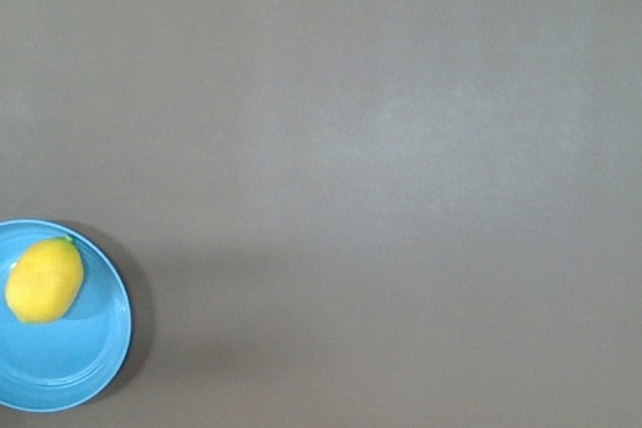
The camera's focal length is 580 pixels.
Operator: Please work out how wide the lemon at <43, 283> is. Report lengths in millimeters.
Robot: About 61 mm across.
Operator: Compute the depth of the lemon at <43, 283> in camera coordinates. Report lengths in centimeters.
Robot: The lemon at <43, 283> sits about 53.1 cm away.
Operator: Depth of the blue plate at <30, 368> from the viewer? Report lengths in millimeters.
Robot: It's 600 mm away.
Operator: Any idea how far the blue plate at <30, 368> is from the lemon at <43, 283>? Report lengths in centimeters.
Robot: roughly 12.1 cm
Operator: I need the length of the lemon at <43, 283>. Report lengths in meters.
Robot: 0.088 m or so.
